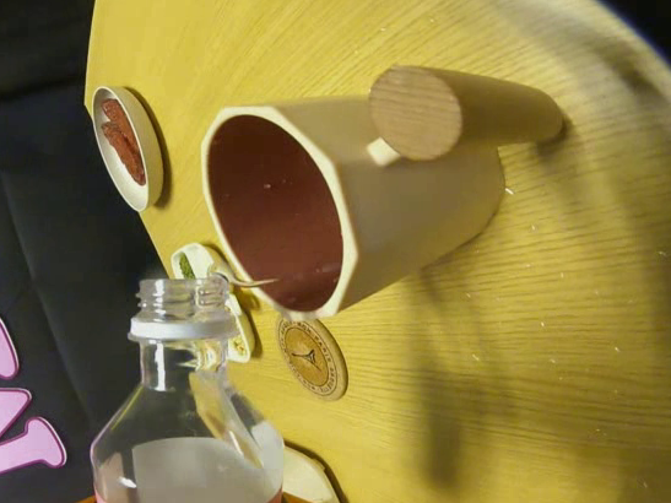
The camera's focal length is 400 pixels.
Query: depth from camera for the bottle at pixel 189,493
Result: roughly 0.080 m
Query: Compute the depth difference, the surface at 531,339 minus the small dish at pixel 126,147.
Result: roughly -0.300 m
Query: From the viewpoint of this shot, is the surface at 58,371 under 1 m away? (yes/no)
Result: yes
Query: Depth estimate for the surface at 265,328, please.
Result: roughly 0.435 m
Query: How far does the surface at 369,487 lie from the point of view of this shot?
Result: roughly 0.357 m
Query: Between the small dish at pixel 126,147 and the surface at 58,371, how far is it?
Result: roughly 0.455 m
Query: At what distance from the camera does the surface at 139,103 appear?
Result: roughly 0.444 m
